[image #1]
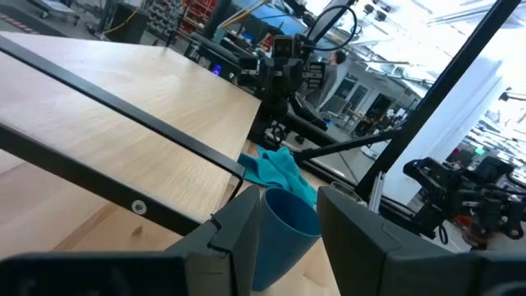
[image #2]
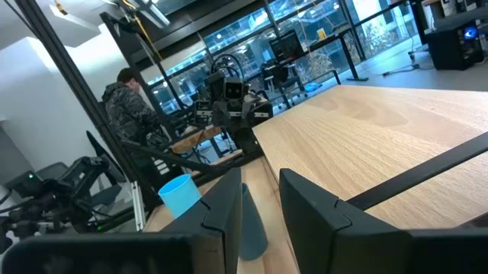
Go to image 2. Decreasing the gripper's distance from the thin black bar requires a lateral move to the right.
